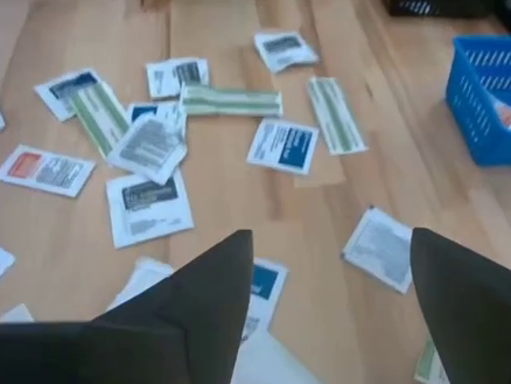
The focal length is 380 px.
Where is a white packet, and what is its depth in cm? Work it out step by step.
Location: (43, 170)
Edge pixels: (5, 161), (87, 180)
Size in pixels = sqrt((87 - 5)^2 + (180 - 161)^2) = 84 px
Physical size ≈ 6.4 cm
Distance from the camera = focal length * physical size / size in pixels = 380 * 6.4 / 84 = 29.0 cm
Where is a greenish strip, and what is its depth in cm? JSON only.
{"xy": [93, 130], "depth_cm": 29.9}
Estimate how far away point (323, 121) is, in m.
0.330
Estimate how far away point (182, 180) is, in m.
0.282
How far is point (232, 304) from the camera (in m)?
0.081
